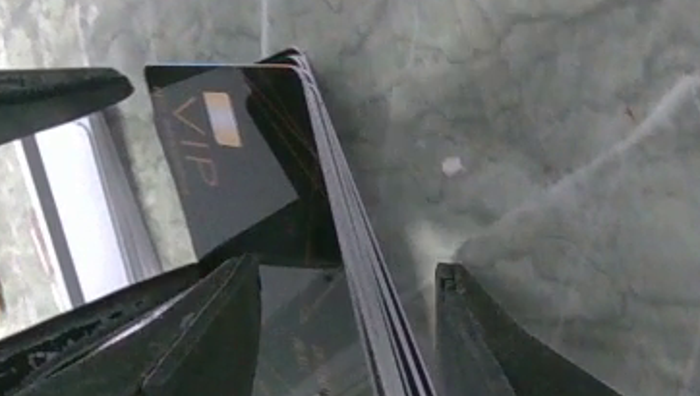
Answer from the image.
If I'm looking through this camera, how far away is the point at 294,111? Tell me briefly.
Roughly 155 mm from the viewpoint.
Range to the point at 521,130? Answer in a sentence.
It's about 128 mm away.
Depth check: which is nearer the camera, the point at 385,176 or the point at 465,393? Answer in a sentence.
The point at 465,393 is closer.
Give the 3D distance separating the point at 385,176 and the point at 194,344. Tell me briefly.
About 63 mm, straight-line.
How far off is the point at 209,304 from whoever took this picture? Tell me briefly.
119 mm from the camera.
Depth estimate for the point at 194,344, please. Tell me briefly.
About 102 mm.
The point at 209,201 is how far from the camera? Answer in a sentence.
It's 185 mm away.
